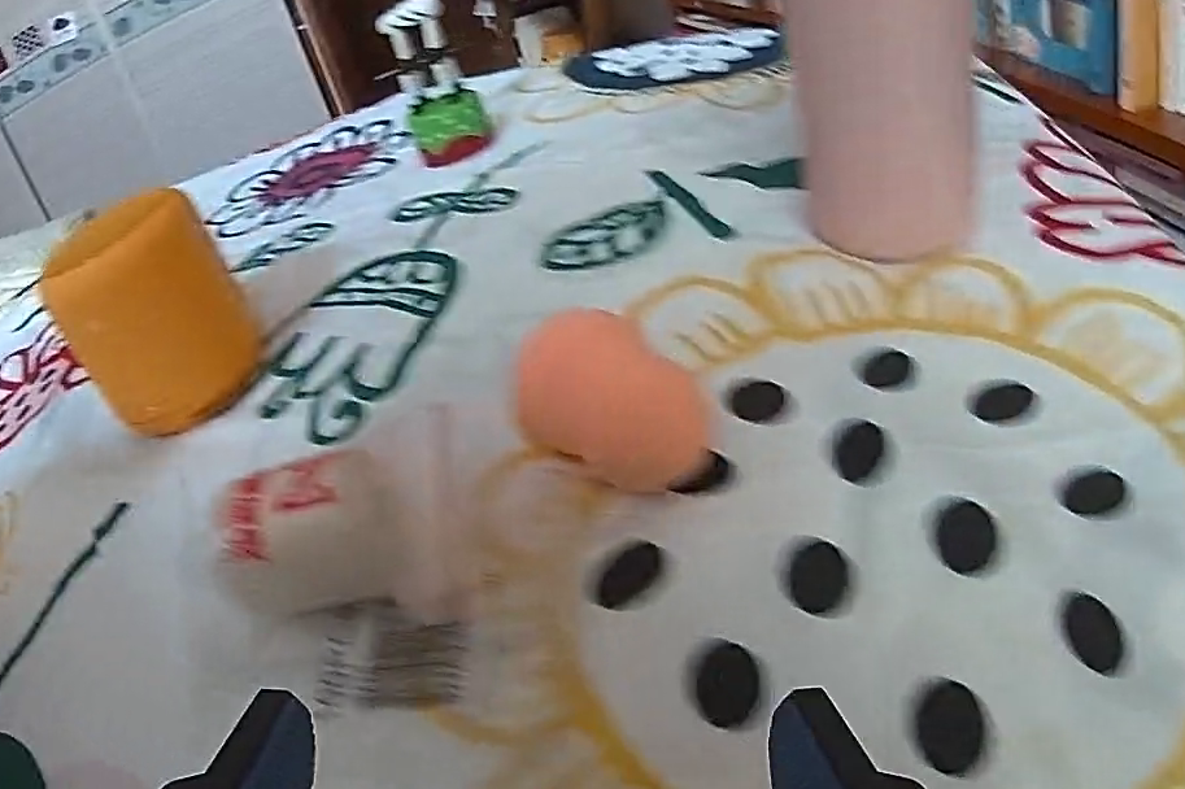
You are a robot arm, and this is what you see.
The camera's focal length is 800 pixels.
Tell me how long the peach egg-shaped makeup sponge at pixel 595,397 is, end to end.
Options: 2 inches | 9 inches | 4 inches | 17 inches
2 inches
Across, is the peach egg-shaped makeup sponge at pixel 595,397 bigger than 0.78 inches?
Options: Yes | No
Yes
